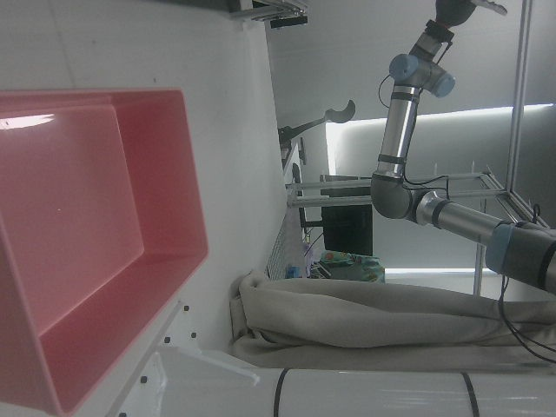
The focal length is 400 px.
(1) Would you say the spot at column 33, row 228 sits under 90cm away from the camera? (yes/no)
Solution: yes
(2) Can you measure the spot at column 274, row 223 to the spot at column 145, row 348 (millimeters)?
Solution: 818mm or so.
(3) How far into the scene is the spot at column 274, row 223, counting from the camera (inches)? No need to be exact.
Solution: Roughly 53in.
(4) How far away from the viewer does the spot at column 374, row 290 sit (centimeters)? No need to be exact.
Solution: Its depth is about 91cm.
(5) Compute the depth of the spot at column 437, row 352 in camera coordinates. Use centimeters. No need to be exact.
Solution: Close to 83cm.
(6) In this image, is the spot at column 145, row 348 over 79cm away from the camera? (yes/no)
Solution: no
